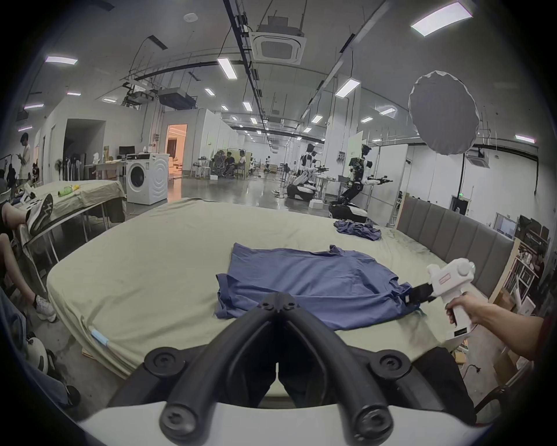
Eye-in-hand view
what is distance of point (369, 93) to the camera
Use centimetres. Looks like 516.5 centimetres.
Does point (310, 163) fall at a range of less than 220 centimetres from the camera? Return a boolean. False
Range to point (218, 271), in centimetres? Somewhere near 45.0 centimetres.
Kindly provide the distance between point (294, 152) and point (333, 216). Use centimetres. About 551.3 centimetres.
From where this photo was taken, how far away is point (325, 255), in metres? That's 0.648 metres.
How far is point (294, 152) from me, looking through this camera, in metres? Close to 7.362 metres.
